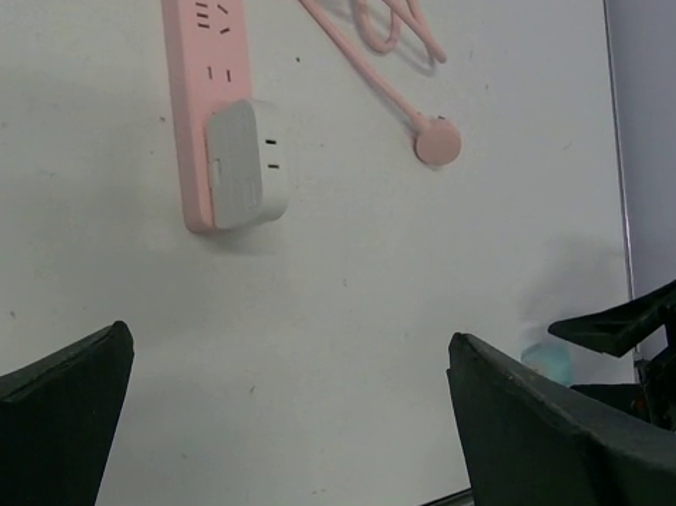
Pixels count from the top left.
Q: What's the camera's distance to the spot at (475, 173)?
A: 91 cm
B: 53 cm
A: B
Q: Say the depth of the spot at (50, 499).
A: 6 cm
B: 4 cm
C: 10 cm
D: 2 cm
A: C
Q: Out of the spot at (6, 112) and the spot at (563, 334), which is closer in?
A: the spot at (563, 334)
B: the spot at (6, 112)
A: B
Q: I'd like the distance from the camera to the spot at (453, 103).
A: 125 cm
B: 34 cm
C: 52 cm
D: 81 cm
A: C
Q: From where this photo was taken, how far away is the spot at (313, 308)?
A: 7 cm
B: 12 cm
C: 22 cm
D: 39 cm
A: D
